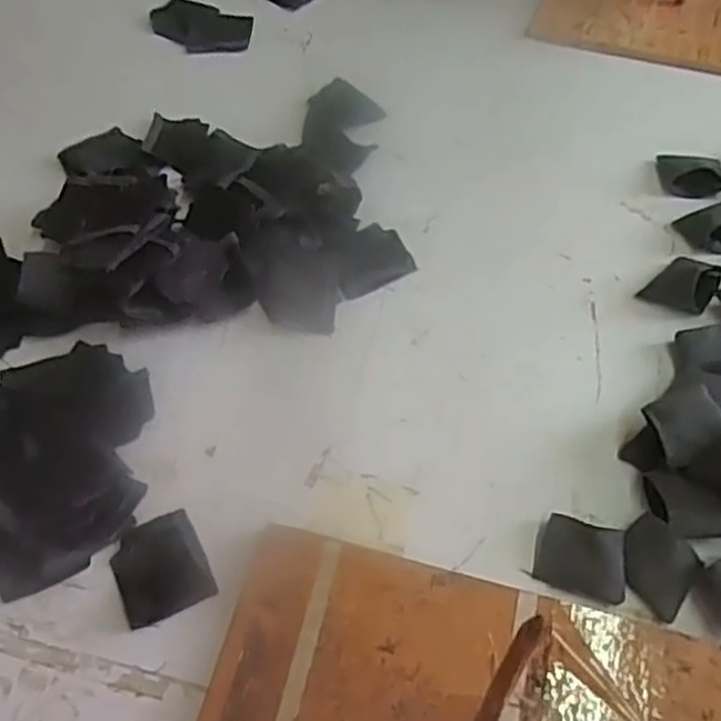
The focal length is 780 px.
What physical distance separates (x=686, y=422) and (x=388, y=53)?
401 millimetres

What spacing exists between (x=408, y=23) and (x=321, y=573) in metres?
0.49

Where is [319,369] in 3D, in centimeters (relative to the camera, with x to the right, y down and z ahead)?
(-2.6, 0.5, 48.2)

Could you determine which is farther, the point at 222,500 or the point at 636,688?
the point at 222,500

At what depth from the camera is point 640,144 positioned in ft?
1.90

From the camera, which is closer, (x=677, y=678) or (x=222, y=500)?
(x=677, y=678)

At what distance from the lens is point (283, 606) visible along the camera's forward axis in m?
0.39

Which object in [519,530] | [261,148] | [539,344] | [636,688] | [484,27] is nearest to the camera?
[636,688]

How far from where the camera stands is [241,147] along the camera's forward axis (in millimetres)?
575

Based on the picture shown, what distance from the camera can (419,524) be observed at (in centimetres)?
42.6

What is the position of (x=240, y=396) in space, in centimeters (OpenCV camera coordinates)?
(-7.3, 2.2, 47.2)

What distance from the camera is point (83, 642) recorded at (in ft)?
1.29

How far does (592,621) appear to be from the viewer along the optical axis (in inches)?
15.26

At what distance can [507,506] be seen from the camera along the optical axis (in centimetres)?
43.2

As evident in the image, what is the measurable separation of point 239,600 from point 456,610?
0.362 feet

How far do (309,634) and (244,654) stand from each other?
0.03 meters

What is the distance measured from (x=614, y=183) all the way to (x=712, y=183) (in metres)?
0.07

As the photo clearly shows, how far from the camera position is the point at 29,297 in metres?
0.47

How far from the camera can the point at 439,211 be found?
54.5 centimetres

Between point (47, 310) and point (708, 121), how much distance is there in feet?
1.62

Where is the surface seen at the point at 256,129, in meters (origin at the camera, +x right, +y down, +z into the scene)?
(-0.081, -0.180, 0.599)

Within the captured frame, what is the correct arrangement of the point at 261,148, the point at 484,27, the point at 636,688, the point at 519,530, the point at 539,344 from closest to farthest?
the point at 636,688 → the point at 519,530 → the point at 539,344 → the point at 261,148 → the point at 484,27

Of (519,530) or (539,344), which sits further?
(539,344)
